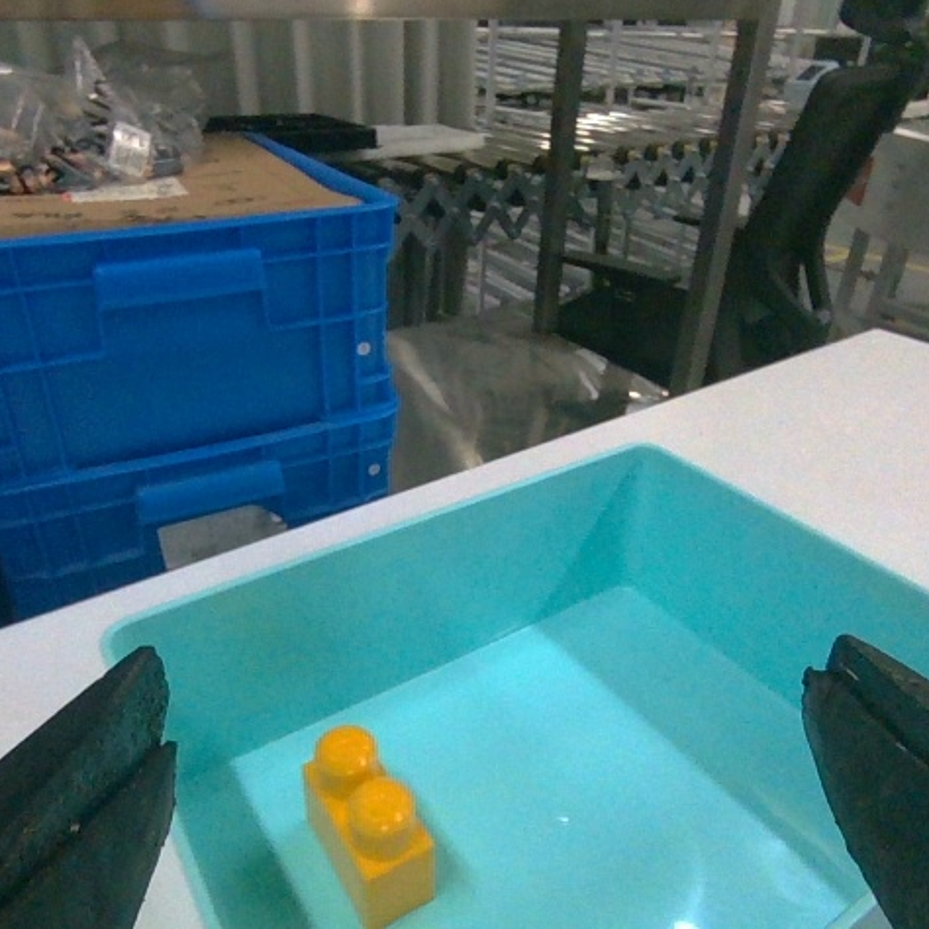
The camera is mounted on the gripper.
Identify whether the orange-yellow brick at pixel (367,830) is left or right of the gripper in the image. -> left
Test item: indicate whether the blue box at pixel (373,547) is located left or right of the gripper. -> left
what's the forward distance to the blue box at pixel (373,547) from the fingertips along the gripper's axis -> approx. 23.9 centimetres
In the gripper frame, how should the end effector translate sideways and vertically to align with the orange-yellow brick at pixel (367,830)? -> left by 3.1 centimetres, then down by 19.3 centimetres
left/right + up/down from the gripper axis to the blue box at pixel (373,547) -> left by 3.4 centimetres, then down by 15.4 centimetres
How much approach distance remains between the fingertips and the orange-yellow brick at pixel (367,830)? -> approx. 11.3 centimetres
